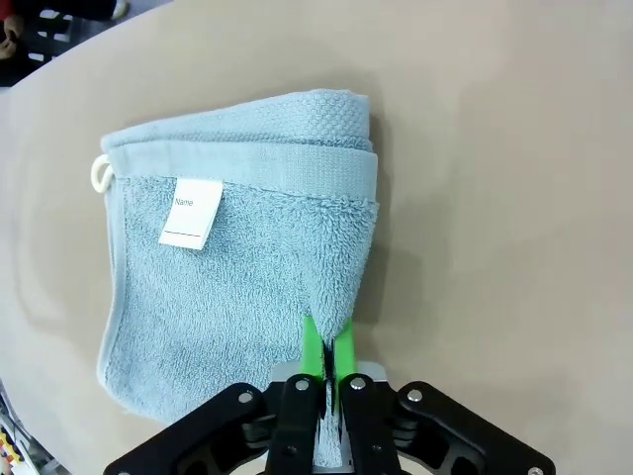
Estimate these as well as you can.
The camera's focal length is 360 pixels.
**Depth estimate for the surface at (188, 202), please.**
Maybe 155 mm.

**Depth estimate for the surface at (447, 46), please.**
Maybe 126 mm.

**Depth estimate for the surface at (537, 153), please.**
Maybe 122 mm.

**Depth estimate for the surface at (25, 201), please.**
Maybe 274 mm.

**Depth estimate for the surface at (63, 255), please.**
Maybe 255 mm.

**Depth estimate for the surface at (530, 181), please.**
Maybe 125 mm.

